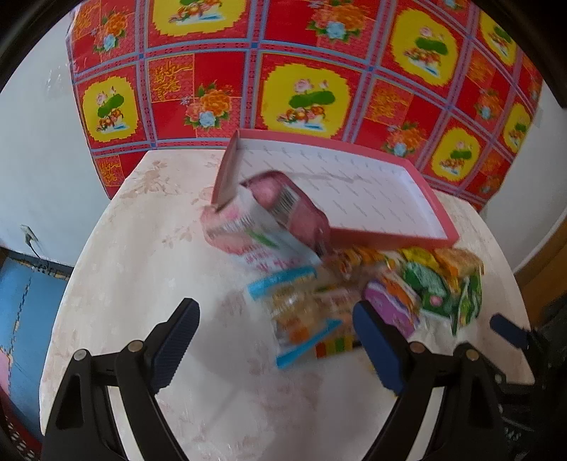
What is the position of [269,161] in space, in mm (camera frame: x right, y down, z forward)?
(-7, -105, 272)

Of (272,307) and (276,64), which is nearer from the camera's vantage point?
(272,307)

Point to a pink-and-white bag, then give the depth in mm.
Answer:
(262, 220), 101 mm

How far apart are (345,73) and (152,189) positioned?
0.903 ft

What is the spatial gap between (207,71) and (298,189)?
0.218 m

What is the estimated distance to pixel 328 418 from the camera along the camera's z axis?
4.16 inches

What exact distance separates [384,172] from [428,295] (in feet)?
0.770

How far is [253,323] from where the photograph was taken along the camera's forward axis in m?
0.145

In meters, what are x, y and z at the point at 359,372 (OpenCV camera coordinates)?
(0.062, 0.094, 0.128)

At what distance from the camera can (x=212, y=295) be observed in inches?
6.06

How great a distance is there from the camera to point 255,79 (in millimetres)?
214

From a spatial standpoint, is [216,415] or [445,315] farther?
[445,315]

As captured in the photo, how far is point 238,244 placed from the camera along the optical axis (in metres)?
0.133

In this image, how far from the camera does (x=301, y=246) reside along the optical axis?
112 millimetres

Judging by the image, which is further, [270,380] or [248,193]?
[270,380]

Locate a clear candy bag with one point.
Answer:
(301, 312)

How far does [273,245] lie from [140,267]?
122 mm

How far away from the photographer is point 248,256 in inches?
5.55

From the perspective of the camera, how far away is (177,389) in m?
0.107
